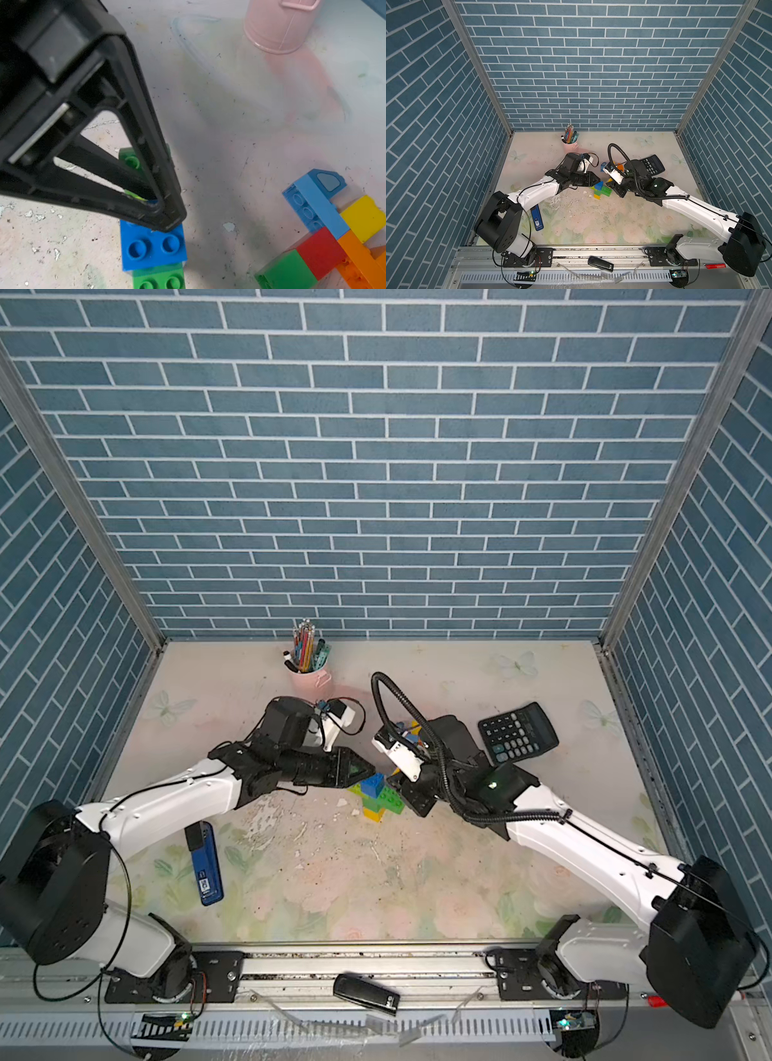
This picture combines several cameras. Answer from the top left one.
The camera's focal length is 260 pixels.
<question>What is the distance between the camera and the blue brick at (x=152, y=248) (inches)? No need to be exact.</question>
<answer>About 5 in.</answer>
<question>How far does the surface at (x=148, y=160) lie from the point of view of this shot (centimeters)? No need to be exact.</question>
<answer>About 10 cm.</answer>
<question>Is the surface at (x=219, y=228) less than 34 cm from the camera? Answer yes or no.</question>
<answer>Yes.</answer>
